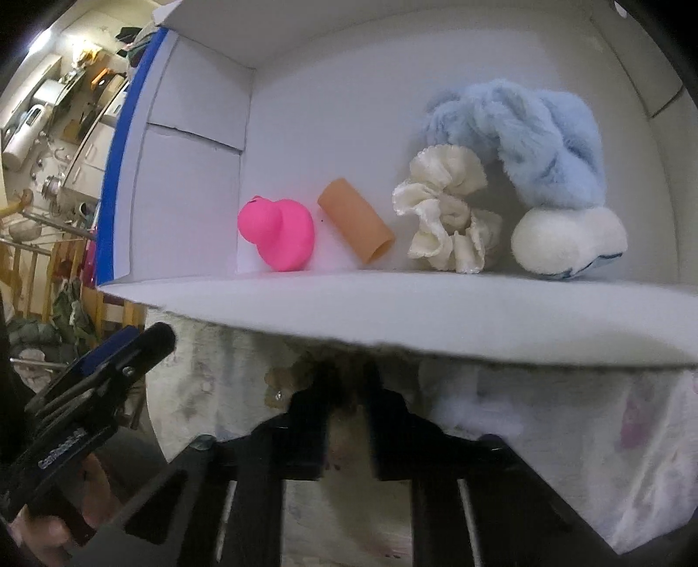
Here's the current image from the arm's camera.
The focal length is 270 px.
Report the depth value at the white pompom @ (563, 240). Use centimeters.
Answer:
approximately 6.6 cm
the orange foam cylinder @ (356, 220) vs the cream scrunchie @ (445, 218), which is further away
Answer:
the orange foam cylinder
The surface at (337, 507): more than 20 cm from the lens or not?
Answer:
no
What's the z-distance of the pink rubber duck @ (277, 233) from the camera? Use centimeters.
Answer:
approximately 14.9 cm
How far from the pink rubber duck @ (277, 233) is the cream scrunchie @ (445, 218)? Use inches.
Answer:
approximately 3.7 in
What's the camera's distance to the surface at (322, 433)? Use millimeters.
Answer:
approximately 80 mm
